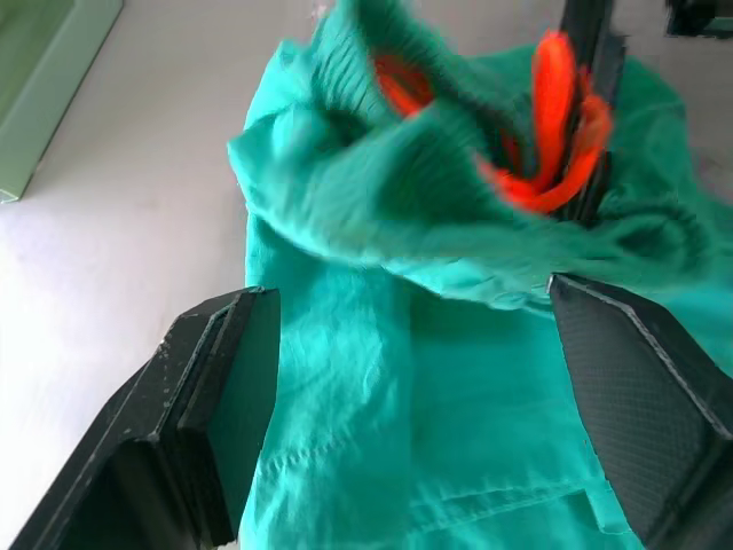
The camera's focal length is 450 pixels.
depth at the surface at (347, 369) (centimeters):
16.0
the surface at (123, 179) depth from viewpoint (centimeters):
30.5
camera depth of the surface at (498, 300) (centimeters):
13.6
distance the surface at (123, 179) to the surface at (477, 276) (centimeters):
27.8
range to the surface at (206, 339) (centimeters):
7.0
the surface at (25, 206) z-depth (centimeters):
31.7
